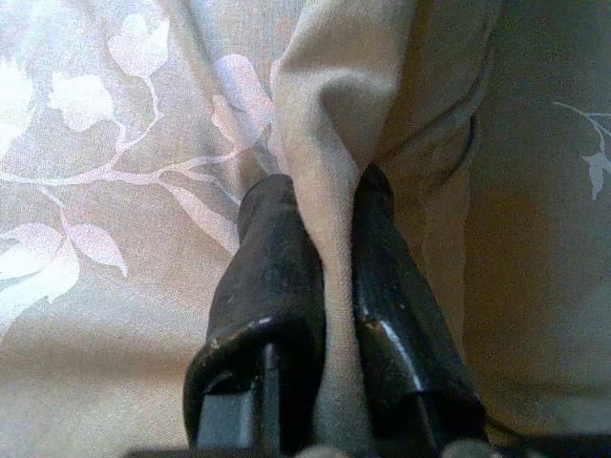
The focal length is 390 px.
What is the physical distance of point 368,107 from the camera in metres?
0.072

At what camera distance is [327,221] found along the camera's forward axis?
0.061 meters

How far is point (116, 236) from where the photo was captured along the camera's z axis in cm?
9.8

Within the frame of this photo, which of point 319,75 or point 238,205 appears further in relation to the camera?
point 238,205

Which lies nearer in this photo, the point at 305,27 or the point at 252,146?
the point at 305,27

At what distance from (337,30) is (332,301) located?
0.162ft

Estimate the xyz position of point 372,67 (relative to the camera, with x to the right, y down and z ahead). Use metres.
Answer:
(0.013, -0.030, 0.073)

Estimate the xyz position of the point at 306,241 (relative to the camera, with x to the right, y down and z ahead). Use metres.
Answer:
(0.000, 0.002, 0.061)

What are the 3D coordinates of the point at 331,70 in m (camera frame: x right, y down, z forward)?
(0.005, -0.030, 0.072)

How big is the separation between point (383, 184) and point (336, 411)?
0.040 meters

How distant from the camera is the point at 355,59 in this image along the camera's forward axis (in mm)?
73

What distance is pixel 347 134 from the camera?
7.1 centimetres

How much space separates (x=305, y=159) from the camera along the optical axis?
65 mm

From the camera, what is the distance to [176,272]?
3.71 inches

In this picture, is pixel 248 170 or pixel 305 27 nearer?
pixel 305 27

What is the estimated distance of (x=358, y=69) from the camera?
73 millimetres

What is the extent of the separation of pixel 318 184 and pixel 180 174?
51 millimetres

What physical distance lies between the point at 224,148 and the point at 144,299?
42 millimetres

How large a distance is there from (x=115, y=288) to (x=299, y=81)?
0.065 m

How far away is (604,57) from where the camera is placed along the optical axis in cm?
18.5

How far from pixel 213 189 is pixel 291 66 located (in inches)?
1.51
